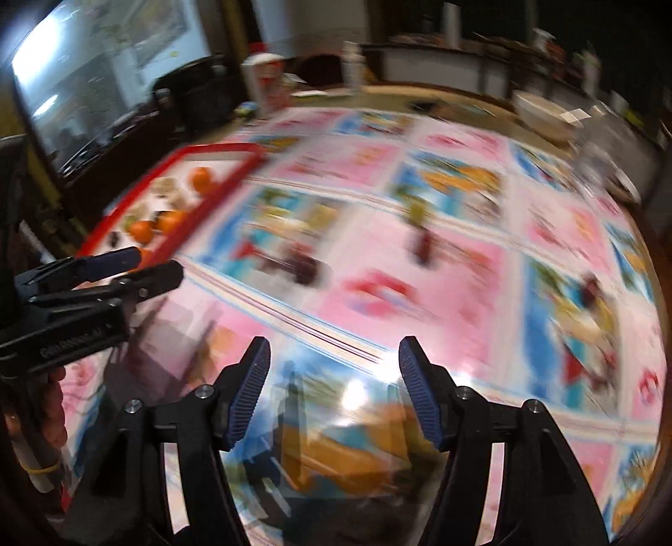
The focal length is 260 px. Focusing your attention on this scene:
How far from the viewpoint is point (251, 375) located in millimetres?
89

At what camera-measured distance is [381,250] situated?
20.8 centimetres

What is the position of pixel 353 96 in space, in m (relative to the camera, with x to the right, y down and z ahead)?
(0.050, -0.446, 0.524)

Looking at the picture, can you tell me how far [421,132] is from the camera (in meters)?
0.346

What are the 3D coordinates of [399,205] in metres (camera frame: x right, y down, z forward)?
(0.065, -0.070, 0.240)

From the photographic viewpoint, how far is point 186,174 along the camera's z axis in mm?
357

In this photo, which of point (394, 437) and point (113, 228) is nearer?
point (394, 437)

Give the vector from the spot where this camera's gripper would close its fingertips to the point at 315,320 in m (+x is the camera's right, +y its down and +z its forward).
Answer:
(-0.014, -0.006, 0.050)

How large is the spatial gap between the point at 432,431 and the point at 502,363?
0.108m

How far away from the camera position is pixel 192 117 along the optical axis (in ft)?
1.660

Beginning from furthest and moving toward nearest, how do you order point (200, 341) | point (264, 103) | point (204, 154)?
point (264, 103)
point (204, 154)
point (200, 341)

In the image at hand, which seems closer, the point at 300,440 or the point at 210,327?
the point at 300,440

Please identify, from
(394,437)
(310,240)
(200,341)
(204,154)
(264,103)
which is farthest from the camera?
(264,103)

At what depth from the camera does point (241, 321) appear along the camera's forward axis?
186 mm

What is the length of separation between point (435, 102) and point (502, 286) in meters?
0.427

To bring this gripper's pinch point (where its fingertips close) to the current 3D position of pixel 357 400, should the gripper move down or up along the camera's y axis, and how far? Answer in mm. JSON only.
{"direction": "down", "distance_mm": 38}

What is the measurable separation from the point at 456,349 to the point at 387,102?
53.5 centimetres

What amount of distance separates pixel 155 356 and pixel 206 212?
16.9cm

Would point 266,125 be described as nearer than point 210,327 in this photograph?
No

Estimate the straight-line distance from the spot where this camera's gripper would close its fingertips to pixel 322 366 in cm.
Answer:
3.7

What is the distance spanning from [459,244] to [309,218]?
5.56 inches

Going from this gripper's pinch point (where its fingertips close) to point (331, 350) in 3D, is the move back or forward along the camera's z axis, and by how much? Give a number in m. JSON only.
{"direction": "forward", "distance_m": 0.035}

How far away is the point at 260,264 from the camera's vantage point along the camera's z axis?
217mm

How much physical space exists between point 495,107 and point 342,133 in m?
0.521

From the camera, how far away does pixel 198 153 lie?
0.371 m

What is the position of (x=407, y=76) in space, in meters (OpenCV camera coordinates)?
(0.424, -1.152, 1.109)

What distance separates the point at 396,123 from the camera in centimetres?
37.5
